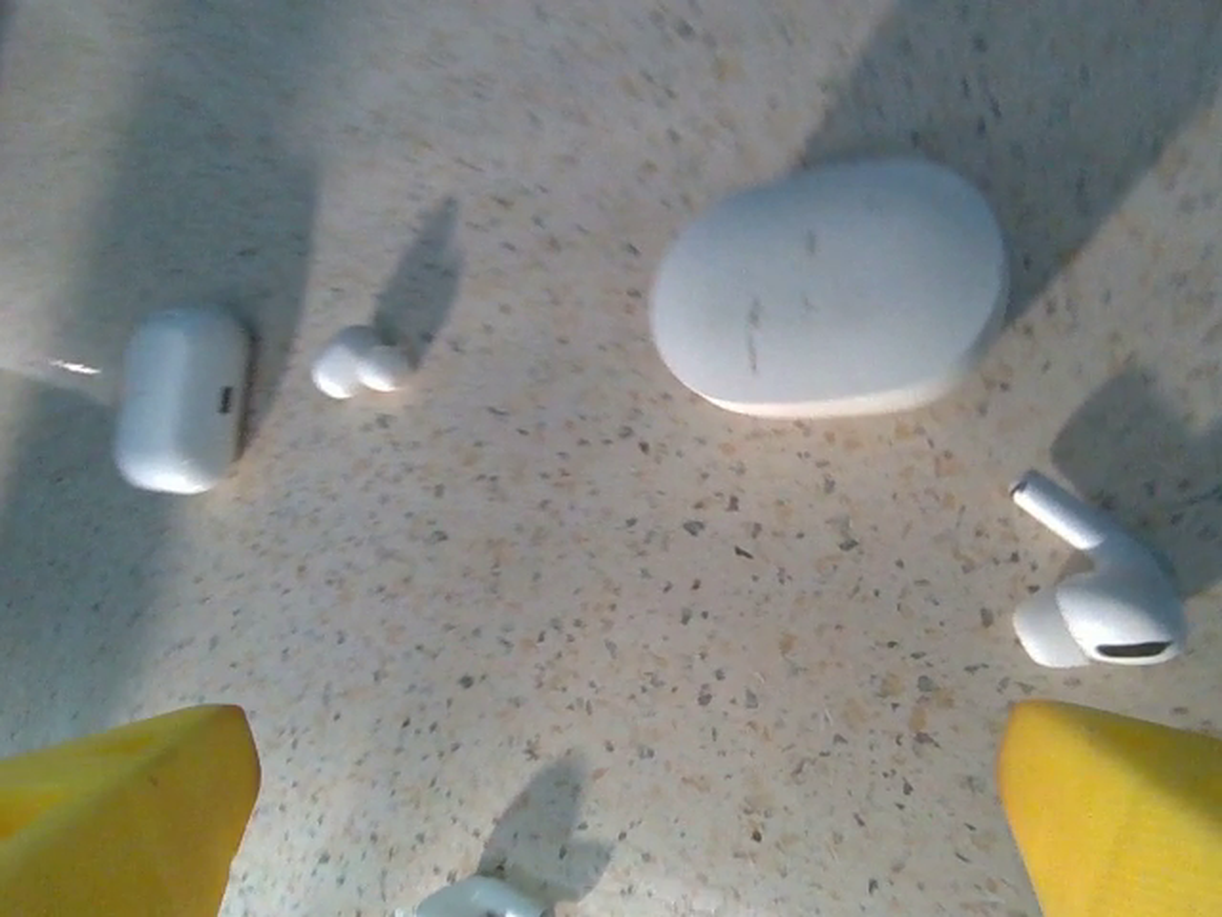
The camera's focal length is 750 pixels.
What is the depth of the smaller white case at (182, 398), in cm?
22.9
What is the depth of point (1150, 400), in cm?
11.9
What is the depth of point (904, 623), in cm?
13.5
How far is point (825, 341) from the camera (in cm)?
12.0
